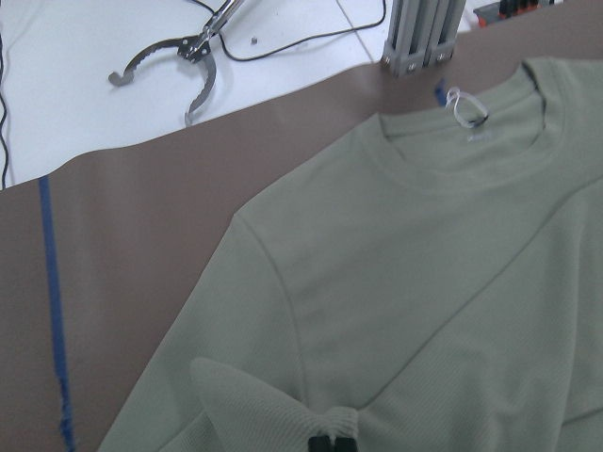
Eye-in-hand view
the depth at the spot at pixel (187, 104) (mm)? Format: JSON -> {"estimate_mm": 596}
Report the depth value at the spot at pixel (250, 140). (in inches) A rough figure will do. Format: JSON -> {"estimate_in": 17}
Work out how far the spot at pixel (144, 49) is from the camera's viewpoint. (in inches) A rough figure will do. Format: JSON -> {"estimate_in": 24}
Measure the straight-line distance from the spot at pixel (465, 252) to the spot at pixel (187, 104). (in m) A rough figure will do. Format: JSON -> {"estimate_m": 0.42}
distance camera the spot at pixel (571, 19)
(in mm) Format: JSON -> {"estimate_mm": 477}
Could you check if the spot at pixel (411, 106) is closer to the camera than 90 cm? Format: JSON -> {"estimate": true}
